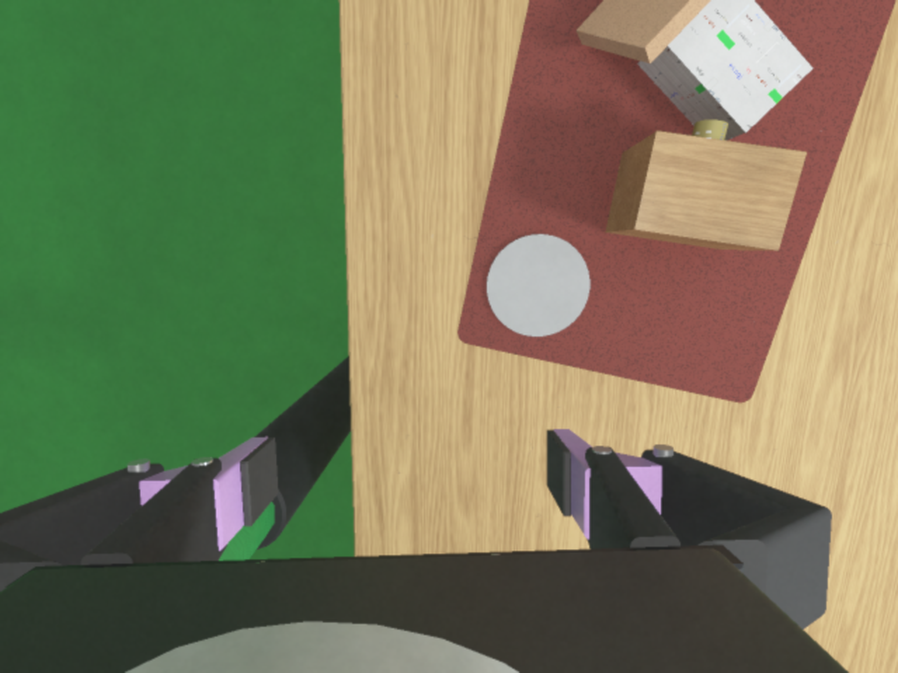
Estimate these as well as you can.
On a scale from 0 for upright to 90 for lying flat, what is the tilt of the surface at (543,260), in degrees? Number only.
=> 90
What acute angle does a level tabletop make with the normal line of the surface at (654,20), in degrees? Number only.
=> 42
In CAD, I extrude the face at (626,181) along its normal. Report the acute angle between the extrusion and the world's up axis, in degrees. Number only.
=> 90
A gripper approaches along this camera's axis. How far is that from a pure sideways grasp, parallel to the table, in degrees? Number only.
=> 78
